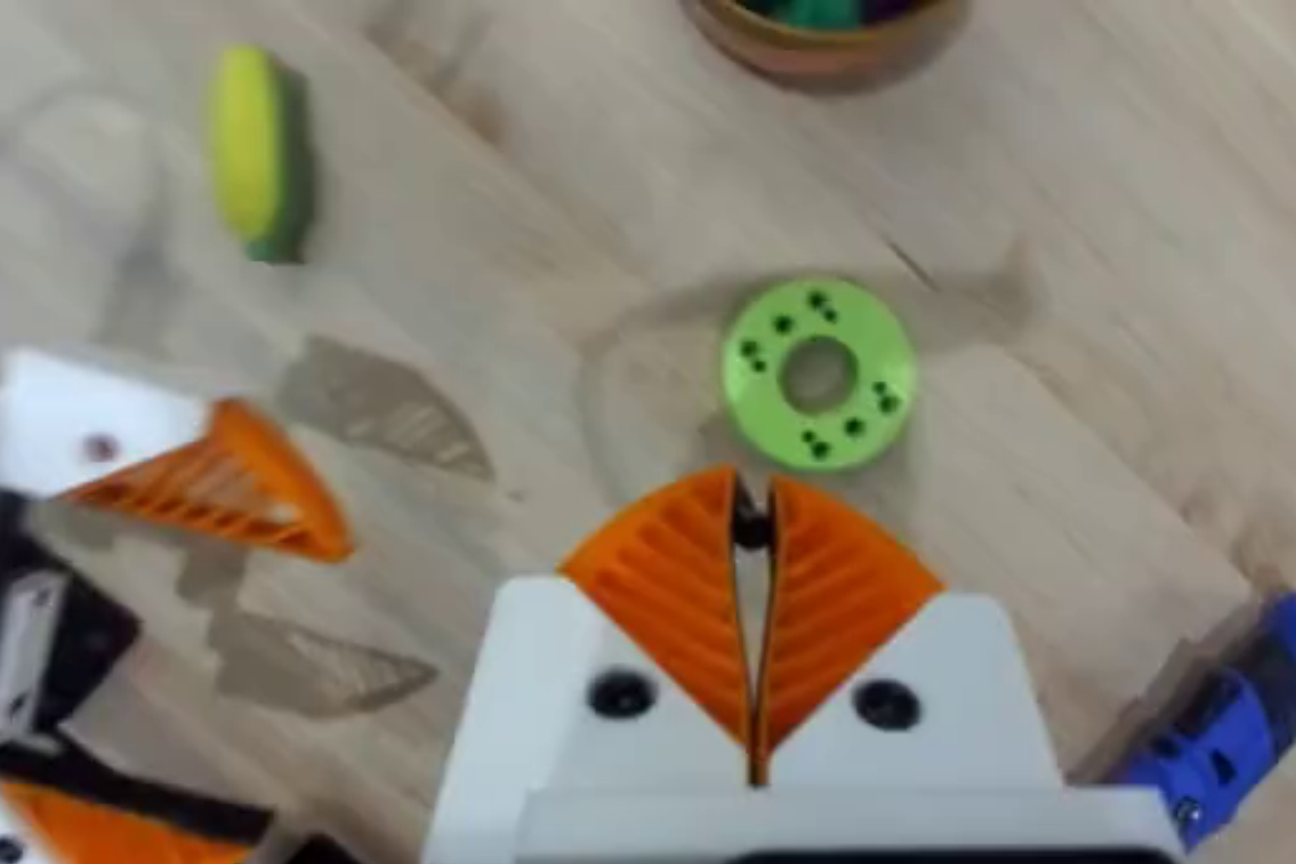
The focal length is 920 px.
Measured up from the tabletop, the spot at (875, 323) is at 2.0cm.
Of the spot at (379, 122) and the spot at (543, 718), the spot at (379, 122) is lower.
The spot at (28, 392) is 18.1cm above the tabletop.
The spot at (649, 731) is 35.0cm above the tabletop.
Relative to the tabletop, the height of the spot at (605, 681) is 34.0cm.
